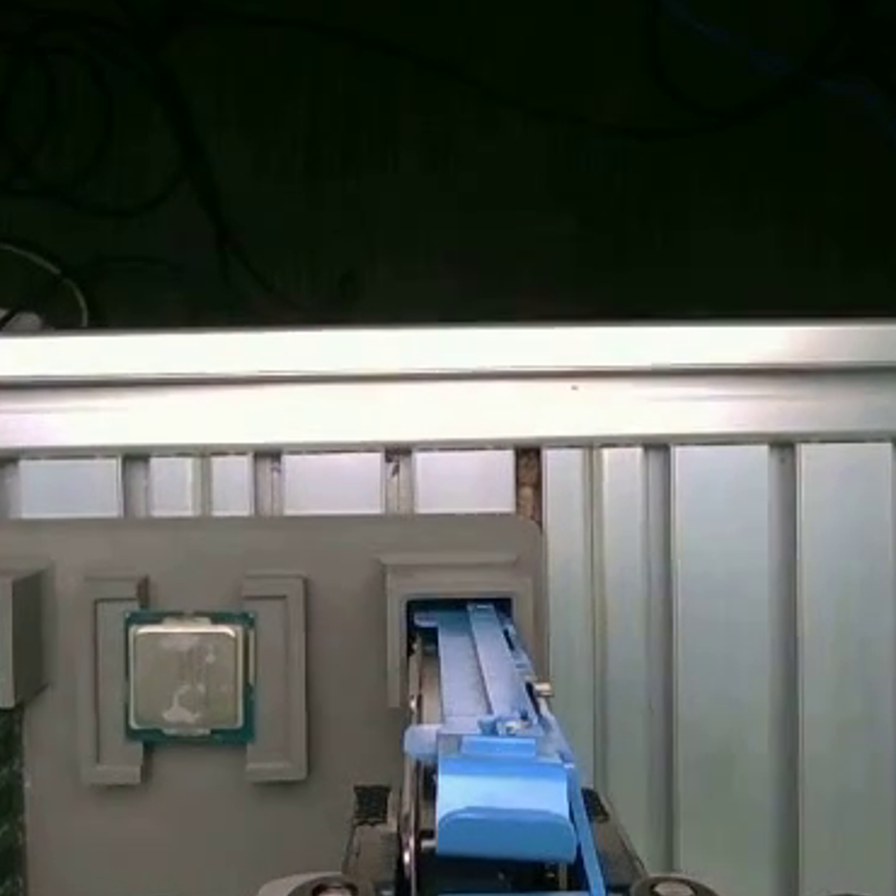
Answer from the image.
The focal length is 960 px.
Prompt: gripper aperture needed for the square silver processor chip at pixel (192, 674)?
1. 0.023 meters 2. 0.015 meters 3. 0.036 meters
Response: 3. 0.036 meters

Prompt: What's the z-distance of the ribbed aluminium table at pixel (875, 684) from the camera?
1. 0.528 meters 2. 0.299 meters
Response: 2. 0.299 meters

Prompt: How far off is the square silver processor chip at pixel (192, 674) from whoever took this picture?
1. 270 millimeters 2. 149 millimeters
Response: 1. 270 millimeters

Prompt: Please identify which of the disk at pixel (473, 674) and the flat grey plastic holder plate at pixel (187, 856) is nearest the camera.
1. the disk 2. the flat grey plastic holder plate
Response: 1. the disk

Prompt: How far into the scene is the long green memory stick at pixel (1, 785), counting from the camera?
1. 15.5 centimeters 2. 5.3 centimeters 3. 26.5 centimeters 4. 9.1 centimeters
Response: 3. 26.5 centimeters

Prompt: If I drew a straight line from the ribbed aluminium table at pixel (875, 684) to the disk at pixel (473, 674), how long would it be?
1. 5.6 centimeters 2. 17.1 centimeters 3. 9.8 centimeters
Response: 2. 17.1 centimeters

